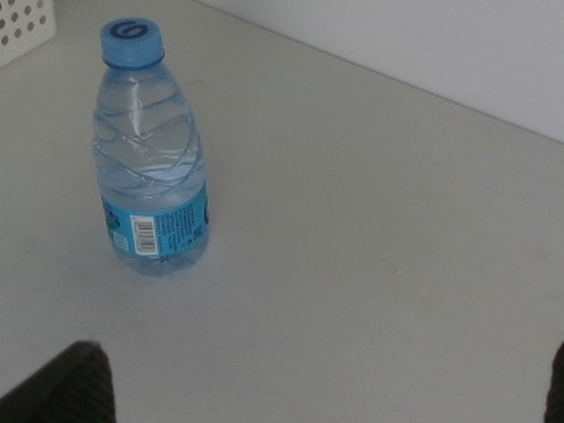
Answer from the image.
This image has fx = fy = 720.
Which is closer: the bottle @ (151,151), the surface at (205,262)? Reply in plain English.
Between the bottle @ (151,151) and the surface at (205,262), the lens is nearest to the bottle @ (151,151).
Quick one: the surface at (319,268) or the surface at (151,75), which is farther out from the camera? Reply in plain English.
Between the surface at (151,75) and the surface at (319,268), the more distant from the lens is the surface at (319,268).
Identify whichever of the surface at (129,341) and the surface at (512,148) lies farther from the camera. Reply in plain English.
As for the surface at (129,341) and the surface at (512,148), the farther away is the surface at (512,148).
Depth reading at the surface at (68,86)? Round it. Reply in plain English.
From where the picture was taken, the surface at (68,86) is about 0.65 meters away.
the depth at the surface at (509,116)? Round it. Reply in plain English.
The distance between the lens and the surface at (509,116) is 0.61 meters.
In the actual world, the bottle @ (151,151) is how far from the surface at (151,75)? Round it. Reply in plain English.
Going straight from the bottle @ (151,151) to the surface at (151,75) covers 0.04 meters.
